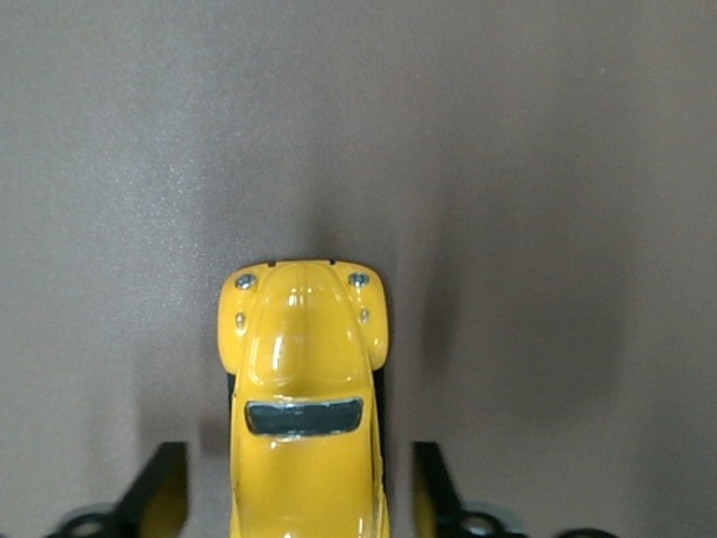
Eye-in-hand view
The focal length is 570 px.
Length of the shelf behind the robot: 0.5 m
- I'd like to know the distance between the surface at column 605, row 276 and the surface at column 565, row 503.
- 7.4cm
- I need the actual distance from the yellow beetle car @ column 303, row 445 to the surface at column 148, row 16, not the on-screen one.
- 12.9cm
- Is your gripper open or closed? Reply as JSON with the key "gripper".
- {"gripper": "open"}
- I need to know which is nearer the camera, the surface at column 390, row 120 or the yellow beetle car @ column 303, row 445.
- the yellow beetle car @ column 303, row 445
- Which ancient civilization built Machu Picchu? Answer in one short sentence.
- Machu Picchu was built by the Inca.
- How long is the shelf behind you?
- The shelf behind you is 0.5 m long.
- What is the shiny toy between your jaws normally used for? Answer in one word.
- Playing
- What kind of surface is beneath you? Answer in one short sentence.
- It is a plain, smooth grey surface.
